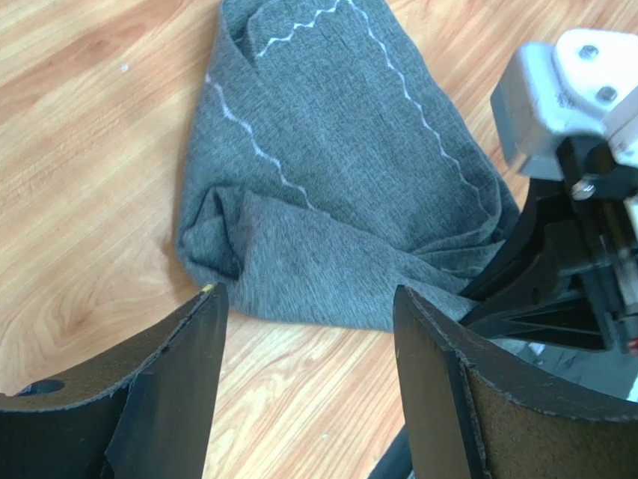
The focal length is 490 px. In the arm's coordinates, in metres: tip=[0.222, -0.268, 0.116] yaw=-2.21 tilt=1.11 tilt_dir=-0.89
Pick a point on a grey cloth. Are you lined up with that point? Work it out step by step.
Grey cloth: at (347, 203)
Spot straight below the gripper: (215, 307)
Error right in the image: about 0.076 m
Error up in the image: about 0.063 m
Image right, in the arm's axes = (cos(yaw), sin(yaw)) = (cos(-2.21), sin(-2.21)) = (-0.597, -0.803)
Image up, in the arm's axes = (-sin(yaw), cos(yaw)) = (0.803, -0.597)
Move = error right * image right + error up * image up = 0.076 * (-0.597, -0.803) + 0.063 * (0.803, -0.597) = (0.005, -0.099) m
Target = tip + move = (0.222, -0.268) + (0.005, -0.099) = (0.227, -0.367) m
Distance to move = sqrt(0.005^2 + (-0.099)^2) = 0.099 m
Lined up (within 0.02 m)? 0.099 >= 0.02, so no
